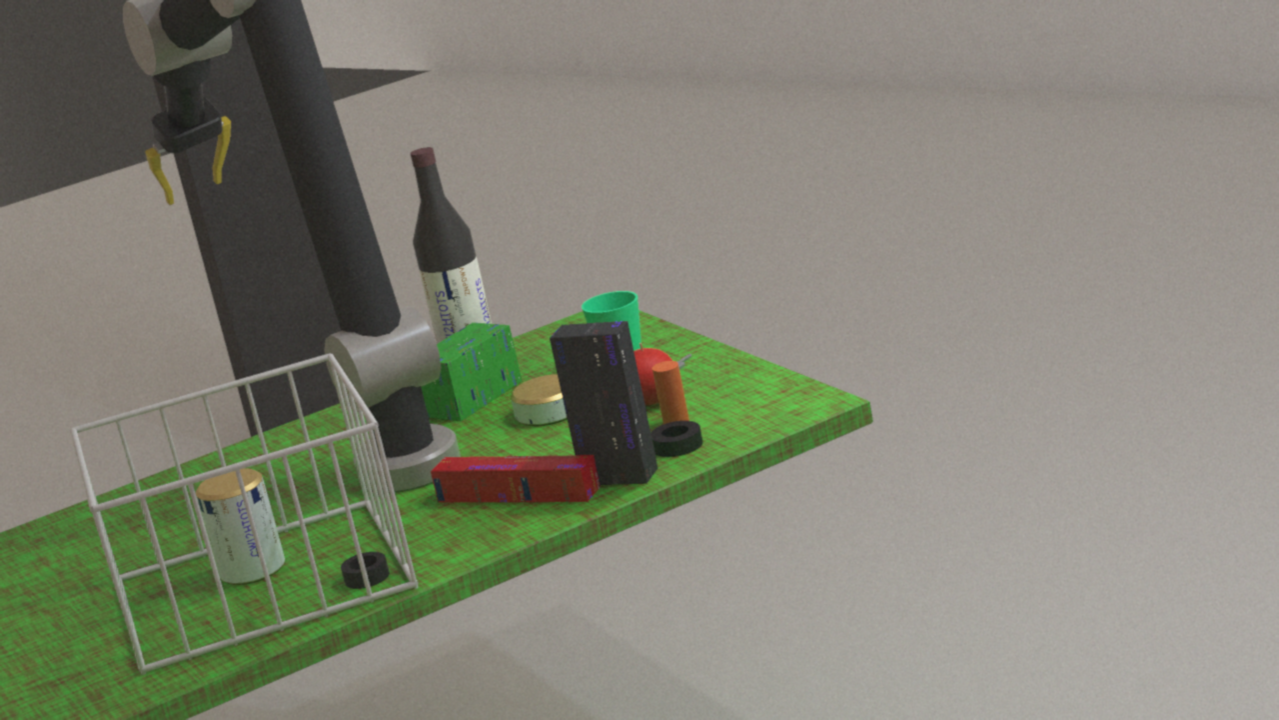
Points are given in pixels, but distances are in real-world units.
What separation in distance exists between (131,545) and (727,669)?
1073mm

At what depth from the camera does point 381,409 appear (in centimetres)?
263.5

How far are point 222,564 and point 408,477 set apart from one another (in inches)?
10.12

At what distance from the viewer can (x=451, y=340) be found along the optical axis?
9.408 ft

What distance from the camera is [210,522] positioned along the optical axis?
2.466 m

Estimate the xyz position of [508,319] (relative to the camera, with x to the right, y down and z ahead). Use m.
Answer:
(-0.294, -0.090, 5.079)

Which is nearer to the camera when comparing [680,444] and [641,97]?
[680,444]

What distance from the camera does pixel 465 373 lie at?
110.97 inches

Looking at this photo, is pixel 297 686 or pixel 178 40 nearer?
pixel 178 40

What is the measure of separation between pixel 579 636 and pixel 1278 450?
1.190 metres

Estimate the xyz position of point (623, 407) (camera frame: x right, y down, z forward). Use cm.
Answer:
(-1.8, 5.2, 250.5)

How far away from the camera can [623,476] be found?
2.541m

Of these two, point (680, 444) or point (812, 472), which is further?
point (812, 472)

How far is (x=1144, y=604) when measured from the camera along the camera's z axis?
10.980 feet

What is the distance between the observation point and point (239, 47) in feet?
14.120

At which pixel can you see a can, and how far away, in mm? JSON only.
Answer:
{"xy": [236, 527], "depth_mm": 2460}

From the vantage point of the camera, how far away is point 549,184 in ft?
19.783

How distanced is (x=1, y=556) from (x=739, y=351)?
93.1 cm
